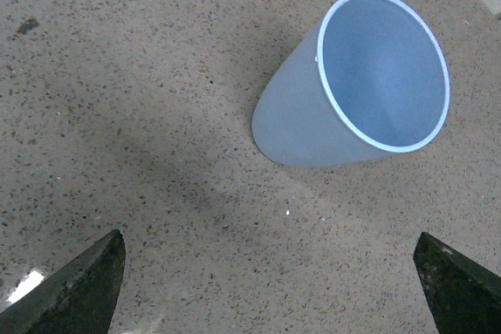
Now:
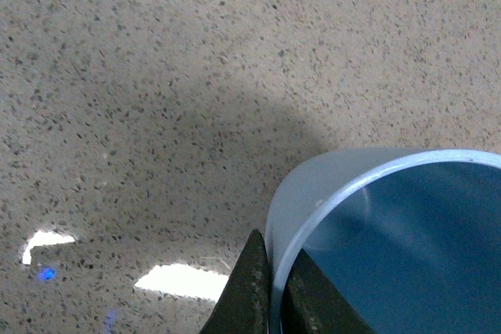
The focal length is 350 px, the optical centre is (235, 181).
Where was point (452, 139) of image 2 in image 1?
out of view
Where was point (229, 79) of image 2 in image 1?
[399, 262]
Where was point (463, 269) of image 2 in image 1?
out of view
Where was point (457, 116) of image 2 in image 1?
out of view
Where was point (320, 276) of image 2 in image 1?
on the gripper
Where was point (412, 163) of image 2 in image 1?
moved
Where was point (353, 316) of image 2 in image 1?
on the gripper
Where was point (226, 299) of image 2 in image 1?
on the gripper
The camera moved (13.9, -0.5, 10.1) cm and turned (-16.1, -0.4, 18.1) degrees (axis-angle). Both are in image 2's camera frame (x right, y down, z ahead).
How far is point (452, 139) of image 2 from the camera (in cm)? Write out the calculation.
In image 1: out of view, so can't triangulate
Depth ≈ 22.9 cm
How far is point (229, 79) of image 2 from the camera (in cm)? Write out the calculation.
In image 1: (399, 262)
Lens distortion: small
Corrected for the turn = (399, 262) rotated by (16.1, 0.4, -18.1) degrees = (403, 109)
Parallax in x = 403 - 229 = 174 px
Pixels from centre = 403 - 235 = 168 px
Depth = (focal length * move right - pixels from centre * move ahead) / parallax = (350 * 13.9 - 168 * 10.1) / 174 = (4865 - 1696.8) / 174 = 3168.2 / 174 = 18.2 cm
